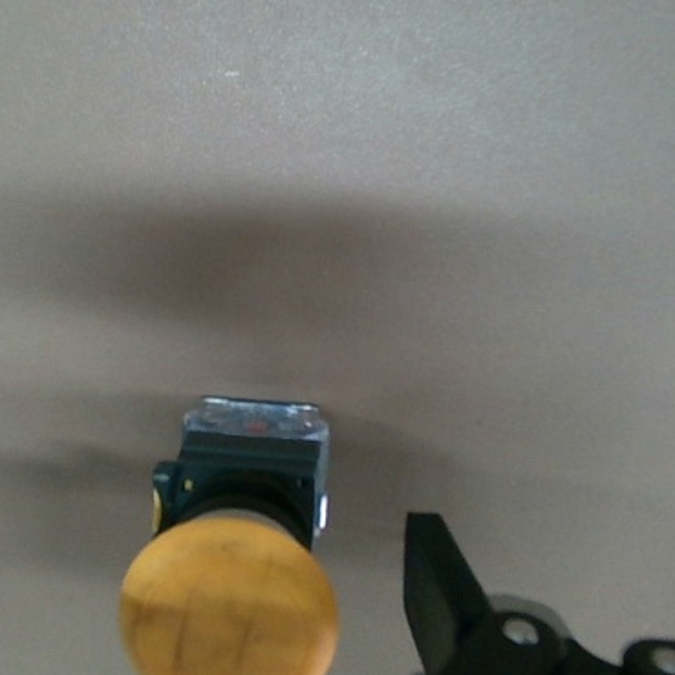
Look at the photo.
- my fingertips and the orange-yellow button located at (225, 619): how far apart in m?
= 0.045
